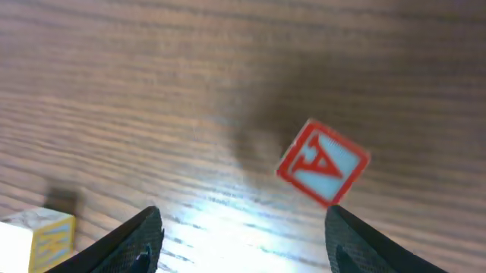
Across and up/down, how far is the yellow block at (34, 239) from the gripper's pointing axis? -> left 12.2 centimetres; down 4.5 centimetres
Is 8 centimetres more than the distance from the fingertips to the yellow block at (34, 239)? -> no
